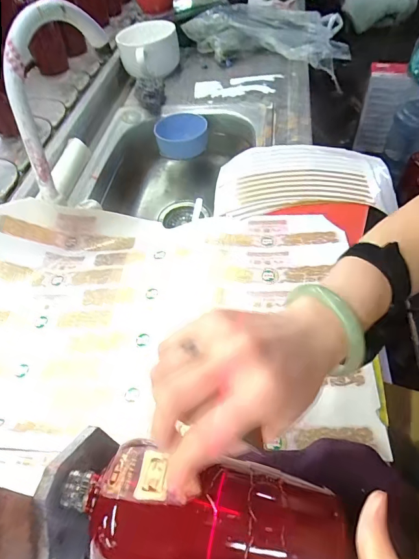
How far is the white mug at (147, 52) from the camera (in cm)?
87.6
